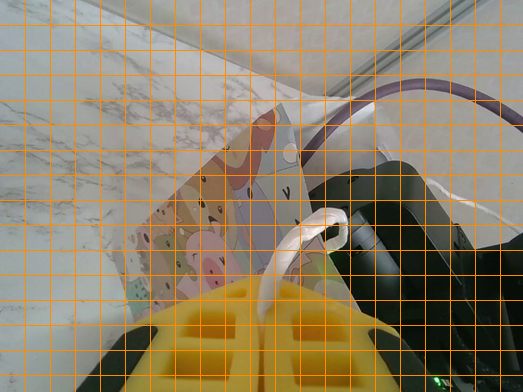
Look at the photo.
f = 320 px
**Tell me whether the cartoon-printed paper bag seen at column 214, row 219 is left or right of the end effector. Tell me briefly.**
Left.

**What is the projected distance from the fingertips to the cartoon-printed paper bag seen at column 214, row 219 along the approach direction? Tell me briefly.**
8.4 cm forward.

